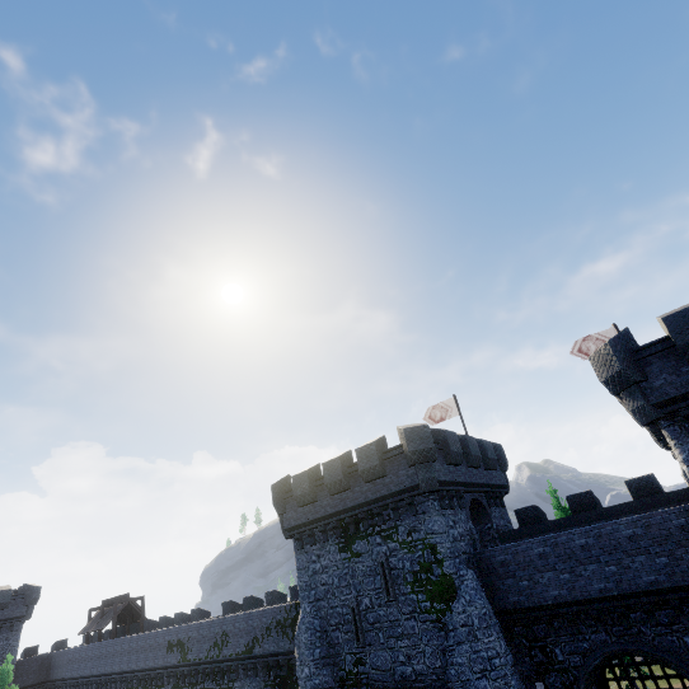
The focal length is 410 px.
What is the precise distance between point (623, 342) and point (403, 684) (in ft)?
57.1

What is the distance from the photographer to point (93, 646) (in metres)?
40.8

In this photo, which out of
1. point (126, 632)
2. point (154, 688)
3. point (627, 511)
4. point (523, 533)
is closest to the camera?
point (627, 511)

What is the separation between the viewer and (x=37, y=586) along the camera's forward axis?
1812 inches

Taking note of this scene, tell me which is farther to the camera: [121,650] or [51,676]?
[51,676]

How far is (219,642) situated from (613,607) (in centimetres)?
2663

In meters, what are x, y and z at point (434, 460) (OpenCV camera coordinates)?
(4.46, 5.81, 19.72)

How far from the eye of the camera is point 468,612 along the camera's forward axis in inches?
664

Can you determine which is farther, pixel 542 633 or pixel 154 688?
pixel 154 688

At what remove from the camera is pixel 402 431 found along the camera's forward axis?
20373 mm

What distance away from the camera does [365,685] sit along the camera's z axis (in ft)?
61.7

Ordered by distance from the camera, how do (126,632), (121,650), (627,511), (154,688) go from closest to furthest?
(627,511) → (154,688) → (121,650) → (126,632)

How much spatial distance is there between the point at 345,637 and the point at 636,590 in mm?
13412

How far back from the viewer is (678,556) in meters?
15.0

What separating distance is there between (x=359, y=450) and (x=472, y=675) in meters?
10.5

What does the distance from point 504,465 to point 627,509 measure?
322 inches

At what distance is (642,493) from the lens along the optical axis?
63.9ft

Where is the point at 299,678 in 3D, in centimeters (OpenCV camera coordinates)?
(-227, 1724, 2067)

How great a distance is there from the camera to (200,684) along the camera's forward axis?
30.3 m

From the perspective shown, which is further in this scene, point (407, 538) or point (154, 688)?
point (154, 688)

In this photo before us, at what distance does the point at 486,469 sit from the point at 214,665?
24303mm

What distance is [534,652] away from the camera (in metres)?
17.5

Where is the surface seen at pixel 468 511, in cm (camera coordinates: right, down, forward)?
(671, 908, 2143)
